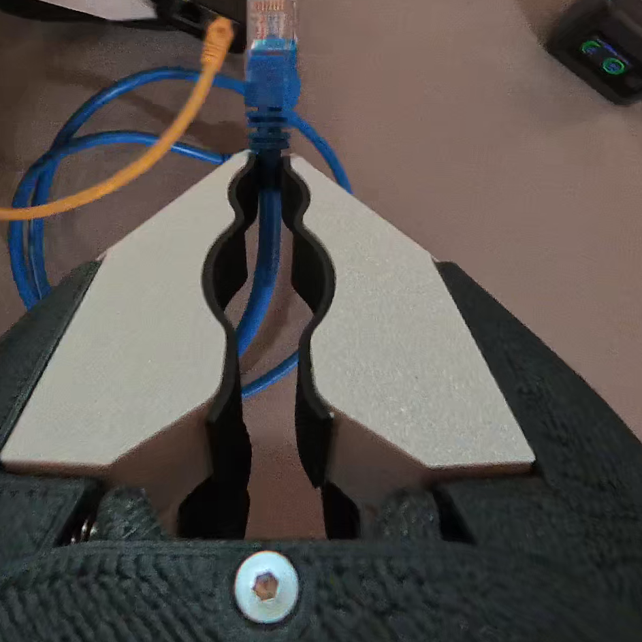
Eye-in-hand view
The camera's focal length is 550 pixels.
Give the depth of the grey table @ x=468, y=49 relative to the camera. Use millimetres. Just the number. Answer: 354
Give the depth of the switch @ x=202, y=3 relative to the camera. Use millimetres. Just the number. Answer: 244
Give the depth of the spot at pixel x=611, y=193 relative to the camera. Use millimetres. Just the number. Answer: 383
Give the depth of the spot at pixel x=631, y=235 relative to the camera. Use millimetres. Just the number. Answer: 385
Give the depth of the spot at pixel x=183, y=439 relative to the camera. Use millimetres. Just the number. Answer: 72
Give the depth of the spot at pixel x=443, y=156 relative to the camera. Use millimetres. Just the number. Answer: 346
